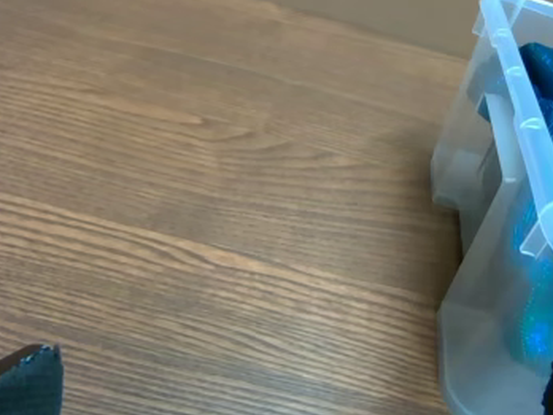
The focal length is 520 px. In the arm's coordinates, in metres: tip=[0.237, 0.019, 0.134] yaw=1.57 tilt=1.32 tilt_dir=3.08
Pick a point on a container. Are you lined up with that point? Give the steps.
Container: at (498, 306)
Going straight down, the gripper lands: below the picture
Gap right in the picture ≈ 0.101 m
Gap up in the picture ≈ 0.085 m
Picture right, in the arm's axes = (cos(yaw), sin(yaw)) = (cos(1.57), sin(1.57)) = (0.001, 1.000)
Picture up, in the arm's axes = (-sin(yaw), cos(yaw)) = (-1.000, 0.001)
Move = gap right · picture right + gap up · picture up = 0.101 · (0.001, 1.000) + 0.085 · (-1.000, 0.001) = (-0.085, 0.101) m
Target = tip + move = (0.237, 0.019) + (-0.085, 0.101) = (0.152, 0.120) m
Length of the move = √((-0.085)² + 0.101²) = 0.132 m
Lined up (within 0.02 m)? 0.132 ≥ 0.02, so no
